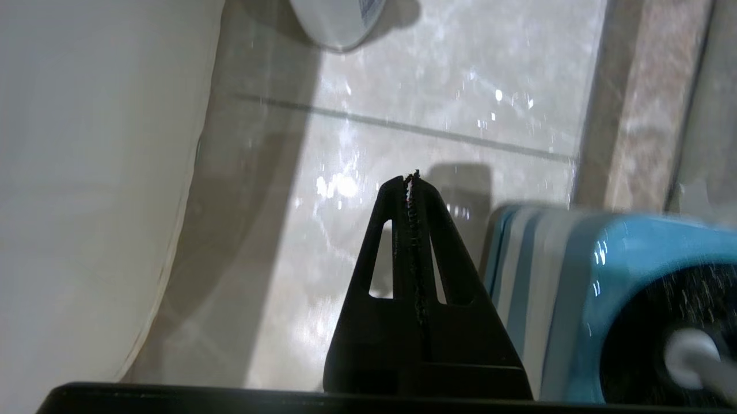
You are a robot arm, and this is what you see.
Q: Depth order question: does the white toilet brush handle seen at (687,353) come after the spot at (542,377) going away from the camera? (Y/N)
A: N
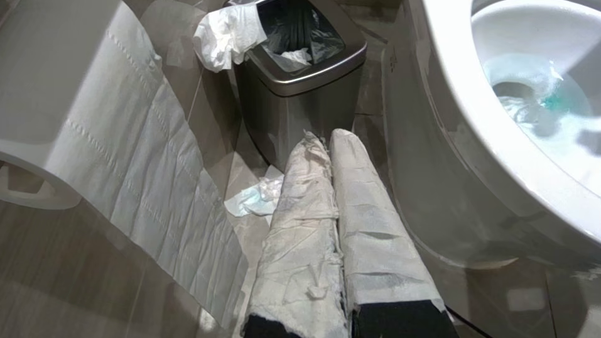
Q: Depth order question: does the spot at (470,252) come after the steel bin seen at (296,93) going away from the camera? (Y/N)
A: Y
